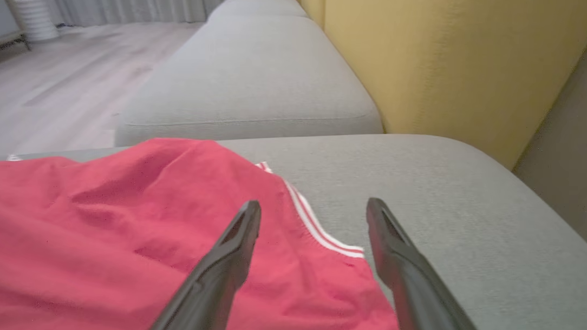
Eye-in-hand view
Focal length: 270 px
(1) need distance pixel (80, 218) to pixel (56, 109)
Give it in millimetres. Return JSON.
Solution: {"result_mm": 1555}
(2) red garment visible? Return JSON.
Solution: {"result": true}
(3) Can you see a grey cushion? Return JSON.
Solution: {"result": true}
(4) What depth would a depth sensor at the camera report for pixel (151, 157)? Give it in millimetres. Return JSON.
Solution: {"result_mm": 264}
